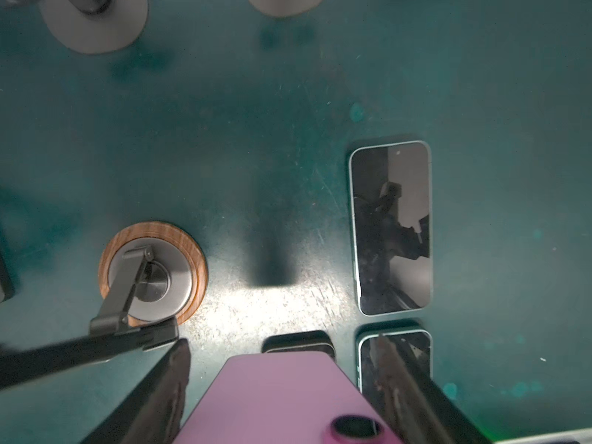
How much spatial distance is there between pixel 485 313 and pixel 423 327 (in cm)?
6.5

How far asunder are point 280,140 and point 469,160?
0.573 ft

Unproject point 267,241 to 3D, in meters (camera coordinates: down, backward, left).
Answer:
(0.016, -0.228, 0.027)

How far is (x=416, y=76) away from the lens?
0.729ft

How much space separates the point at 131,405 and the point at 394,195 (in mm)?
223

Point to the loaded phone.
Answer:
(43, 353)

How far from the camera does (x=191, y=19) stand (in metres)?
0.19

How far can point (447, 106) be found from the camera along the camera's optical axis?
0.753 ft

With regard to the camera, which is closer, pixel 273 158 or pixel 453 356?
pixel 273 158

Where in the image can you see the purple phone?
[282,396]

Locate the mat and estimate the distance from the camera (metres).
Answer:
(505, 173), 0.245 metres

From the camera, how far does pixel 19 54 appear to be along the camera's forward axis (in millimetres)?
180

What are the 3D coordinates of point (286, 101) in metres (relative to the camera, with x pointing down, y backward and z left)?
(-0.097, -0.212, 0.008)

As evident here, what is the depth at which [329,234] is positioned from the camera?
0.23 m

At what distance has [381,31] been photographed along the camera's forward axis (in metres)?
0.21

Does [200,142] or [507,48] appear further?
[507,48]

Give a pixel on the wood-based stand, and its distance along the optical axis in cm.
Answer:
[153, 273], 20.6 cm

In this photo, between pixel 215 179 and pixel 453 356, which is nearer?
pixel 215 179

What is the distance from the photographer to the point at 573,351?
0.28 metres

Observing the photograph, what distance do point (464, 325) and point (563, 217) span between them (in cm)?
13.5

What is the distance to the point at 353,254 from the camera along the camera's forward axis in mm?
235
